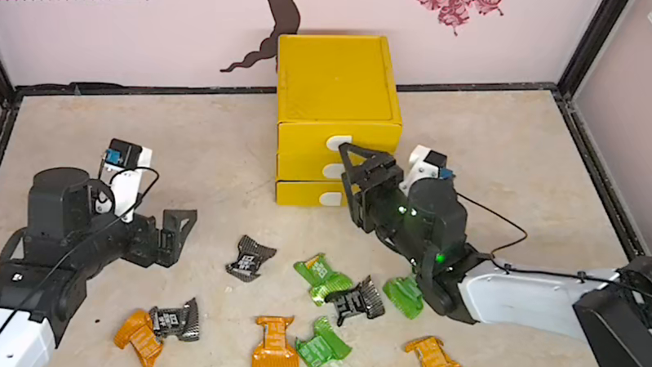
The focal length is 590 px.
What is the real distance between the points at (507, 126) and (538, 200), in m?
0.181
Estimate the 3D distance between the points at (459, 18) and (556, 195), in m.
0.382
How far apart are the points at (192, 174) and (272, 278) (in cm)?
25.7
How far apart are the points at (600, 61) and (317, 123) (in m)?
0.680
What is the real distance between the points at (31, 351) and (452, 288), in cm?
45.0
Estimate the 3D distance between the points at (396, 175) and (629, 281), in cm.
31.5
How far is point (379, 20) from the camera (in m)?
1.172
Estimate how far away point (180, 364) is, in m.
0.879
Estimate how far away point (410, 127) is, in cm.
116.9
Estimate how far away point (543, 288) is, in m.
0.568
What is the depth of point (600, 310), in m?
0.484
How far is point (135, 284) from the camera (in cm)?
97.7
